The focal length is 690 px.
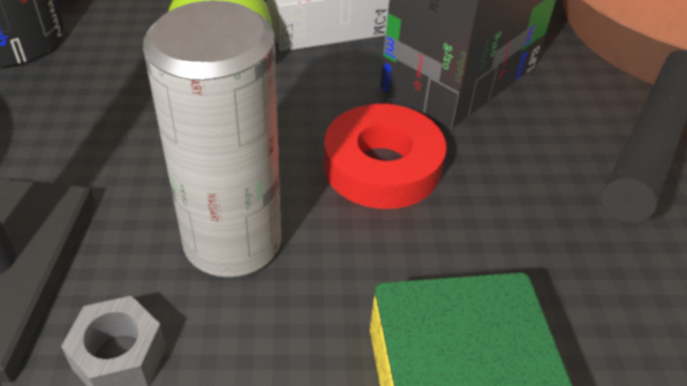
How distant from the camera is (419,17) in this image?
410mm

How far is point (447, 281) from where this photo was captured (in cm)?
31.2

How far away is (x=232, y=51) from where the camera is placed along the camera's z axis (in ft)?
0.861

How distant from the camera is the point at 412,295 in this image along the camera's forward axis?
1.004 feet

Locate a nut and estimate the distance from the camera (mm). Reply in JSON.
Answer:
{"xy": [105, 328], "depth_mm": 317}

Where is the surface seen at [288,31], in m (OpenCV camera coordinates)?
(-0.039, -0.114, 0.482)

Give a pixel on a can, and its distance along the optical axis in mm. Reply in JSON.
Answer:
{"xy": [219, 131], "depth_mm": 277}

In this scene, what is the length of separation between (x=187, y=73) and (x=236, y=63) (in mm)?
19

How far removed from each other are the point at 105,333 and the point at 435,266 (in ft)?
0.557

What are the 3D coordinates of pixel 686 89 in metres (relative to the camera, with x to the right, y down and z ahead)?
(0.183, -0.056, 0.388)

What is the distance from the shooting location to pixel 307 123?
17.28 inches

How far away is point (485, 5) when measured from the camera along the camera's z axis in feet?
1.259

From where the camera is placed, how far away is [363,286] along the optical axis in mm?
353

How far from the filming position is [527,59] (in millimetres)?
471
